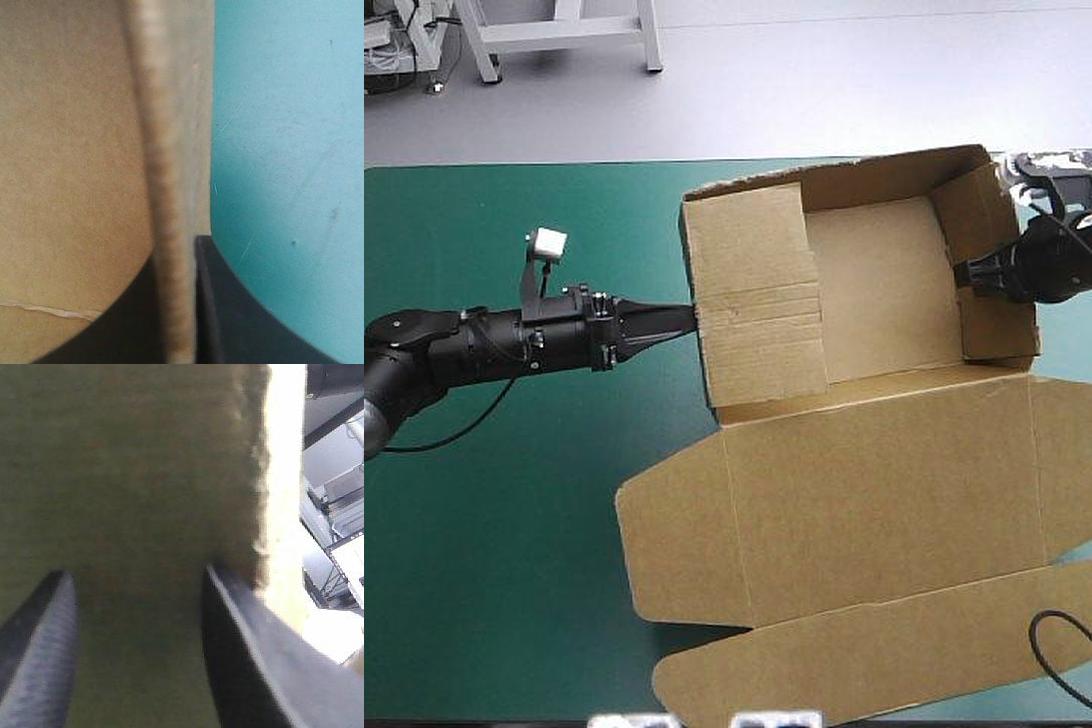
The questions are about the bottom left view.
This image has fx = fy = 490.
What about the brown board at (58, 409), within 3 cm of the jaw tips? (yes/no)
No

